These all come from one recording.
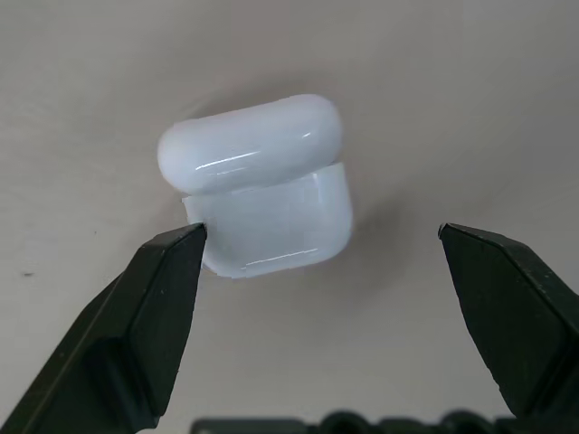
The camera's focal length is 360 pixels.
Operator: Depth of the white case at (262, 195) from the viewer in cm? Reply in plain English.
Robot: The camera is 10.0 cm from the white case at (262, 195).
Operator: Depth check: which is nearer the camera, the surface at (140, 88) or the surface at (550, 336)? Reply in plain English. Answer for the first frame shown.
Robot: The surface at (550, 336), it seems.
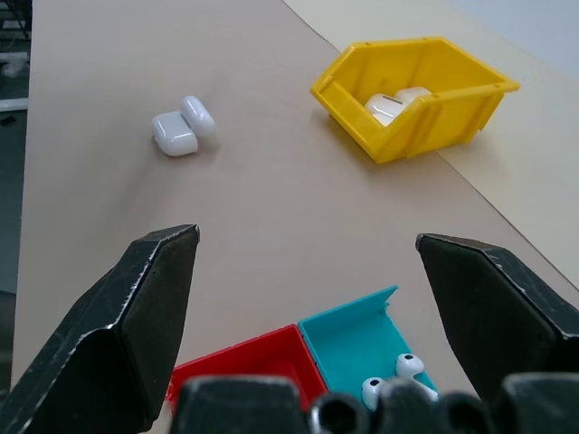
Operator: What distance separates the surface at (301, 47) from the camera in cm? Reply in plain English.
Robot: Depth: 50.0 cm.
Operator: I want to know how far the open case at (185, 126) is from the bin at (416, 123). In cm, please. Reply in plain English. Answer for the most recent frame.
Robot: Best guess: 20.2 cm.
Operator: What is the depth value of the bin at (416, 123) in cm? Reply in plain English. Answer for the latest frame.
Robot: The depth is 31.0 cm.
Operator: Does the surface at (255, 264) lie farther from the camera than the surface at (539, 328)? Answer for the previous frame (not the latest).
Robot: yes
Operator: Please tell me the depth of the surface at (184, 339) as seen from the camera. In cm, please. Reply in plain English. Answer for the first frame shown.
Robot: Depth: 7.9 cm.
